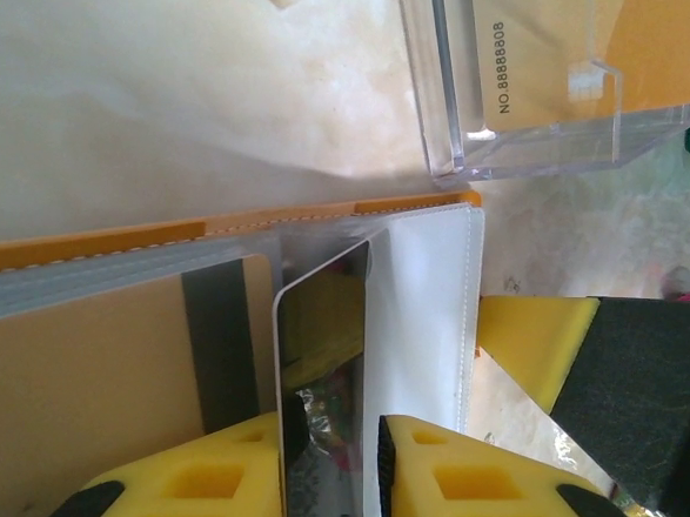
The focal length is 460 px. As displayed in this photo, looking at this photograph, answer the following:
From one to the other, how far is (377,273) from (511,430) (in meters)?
0.148

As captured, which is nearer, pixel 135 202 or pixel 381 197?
pixel 135 202

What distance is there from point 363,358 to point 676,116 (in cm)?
10.9

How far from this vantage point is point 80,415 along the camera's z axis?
7.0 cm

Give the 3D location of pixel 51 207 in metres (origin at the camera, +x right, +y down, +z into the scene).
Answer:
(-0.049, -0.009, 0.076)

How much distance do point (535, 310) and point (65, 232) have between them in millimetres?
126

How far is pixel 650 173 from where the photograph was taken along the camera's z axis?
28.8 cm

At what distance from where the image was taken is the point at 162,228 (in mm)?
86

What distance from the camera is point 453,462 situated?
0.230 feet

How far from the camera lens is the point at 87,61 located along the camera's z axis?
7.6cm

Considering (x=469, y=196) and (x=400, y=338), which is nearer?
(x=400, y=338)

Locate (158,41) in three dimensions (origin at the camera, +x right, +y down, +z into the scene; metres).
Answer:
(-0.034, -0.039, 0.082)

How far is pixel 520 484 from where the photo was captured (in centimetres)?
6.4

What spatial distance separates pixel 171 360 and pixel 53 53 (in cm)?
5.3

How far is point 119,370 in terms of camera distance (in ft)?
0.241

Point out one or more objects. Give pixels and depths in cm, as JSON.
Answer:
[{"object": "tan card", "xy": [86, 393], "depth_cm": 7.0}, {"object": "single card holder", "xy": [86, 242], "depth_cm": 7.7}, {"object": "gold card", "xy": [533, 40], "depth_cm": 12.9}]

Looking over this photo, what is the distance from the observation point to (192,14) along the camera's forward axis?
0.086 metres
